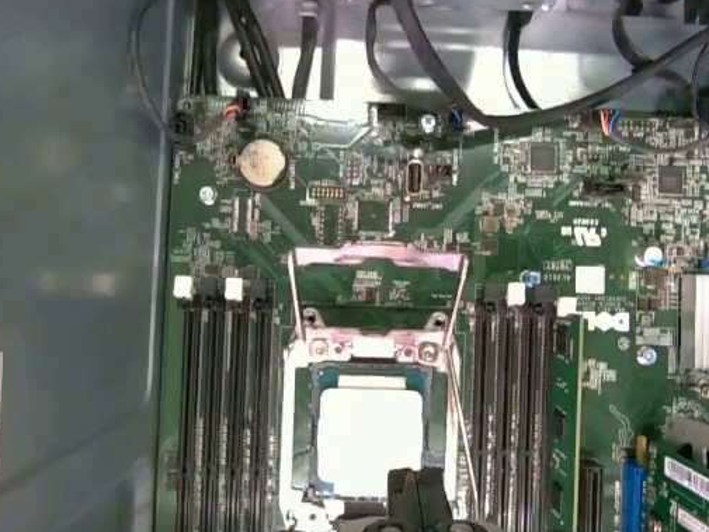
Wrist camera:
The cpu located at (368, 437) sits 0.23 m from the camera.
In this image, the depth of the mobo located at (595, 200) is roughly 0.24 m.
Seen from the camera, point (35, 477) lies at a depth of 0.16 m.
